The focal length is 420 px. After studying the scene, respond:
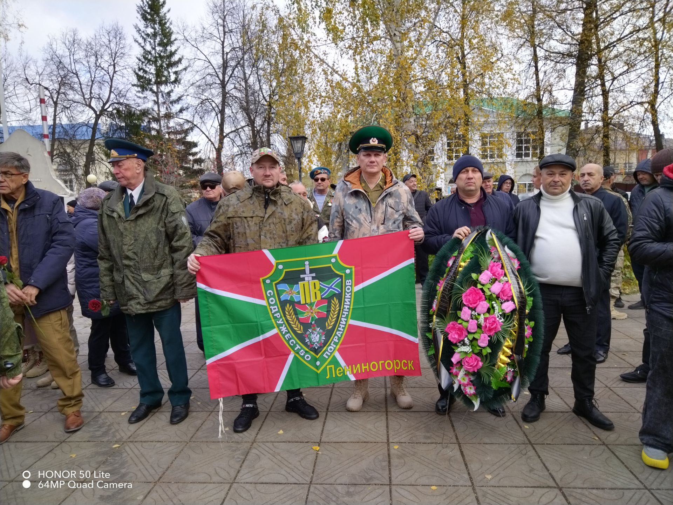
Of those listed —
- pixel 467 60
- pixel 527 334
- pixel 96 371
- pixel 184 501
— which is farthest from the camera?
pixel 467 60

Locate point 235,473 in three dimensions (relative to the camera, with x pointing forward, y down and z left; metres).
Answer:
(2.89, 1.50, 0.69)

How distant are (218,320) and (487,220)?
236cm

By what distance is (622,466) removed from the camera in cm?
280

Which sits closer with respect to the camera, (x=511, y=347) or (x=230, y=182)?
(x=511, y=347)

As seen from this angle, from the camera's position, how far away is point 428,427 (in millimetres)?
3400

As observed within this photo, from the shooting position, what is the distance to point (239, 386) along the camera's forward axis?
349 cm

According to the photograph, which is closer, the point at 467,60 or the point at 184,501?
the point at 184,501

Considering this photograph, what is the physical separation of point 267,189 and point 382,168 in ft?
3.35

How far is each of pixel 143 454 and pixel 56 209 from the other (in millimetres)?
2150

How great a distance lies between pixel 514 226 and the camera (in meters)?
3.54

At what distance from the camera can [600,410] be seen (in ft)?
11.8

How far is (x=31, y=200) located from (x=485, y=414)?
4182 mm

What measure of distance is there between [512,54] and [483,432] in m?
19.3

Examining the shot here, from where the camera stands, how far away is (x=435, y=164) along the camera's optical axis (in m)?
15.3

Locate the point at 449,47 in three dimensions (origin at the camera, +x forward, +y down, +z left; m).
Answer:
(15.02, -7.27, -4.02)

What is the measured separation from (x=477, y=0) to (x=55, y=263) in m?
16.6

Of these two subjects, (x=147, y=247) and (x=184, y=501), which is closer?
(x=184, y=501)

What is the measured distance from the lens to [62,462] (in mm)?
3119

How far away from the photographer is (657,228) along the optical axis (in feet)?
9.18

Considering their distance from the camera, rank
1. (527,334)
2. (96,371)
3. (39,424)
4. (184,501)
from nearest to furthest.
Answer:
(184,501) < (527,334) < (39,424) < (96,371)

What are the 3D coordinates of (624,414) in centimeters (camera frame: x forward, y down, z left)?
(350, 134, -238)

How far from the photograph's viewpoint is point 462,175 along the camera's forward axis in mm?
3459
